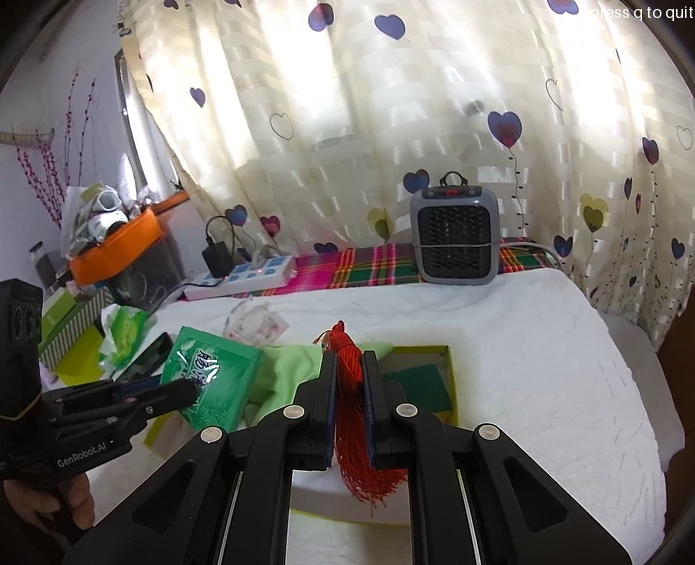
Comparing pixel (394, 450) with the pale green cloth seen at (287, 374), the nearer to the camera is pixel (394, 450).
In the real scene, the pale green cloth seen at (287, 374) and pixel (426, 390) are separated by 108mm, point to point.
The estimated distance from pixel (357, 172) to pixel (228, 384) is 387mm.
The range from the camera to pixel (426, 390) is 191mm.
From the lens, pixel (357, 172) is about 423mm away.
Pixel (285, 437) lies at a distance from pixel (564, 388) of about 248mm.
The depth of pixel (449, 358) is 205mm.
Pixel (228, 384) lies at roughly 156mm from the camera.
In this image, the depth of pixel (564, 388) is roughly 172mm.
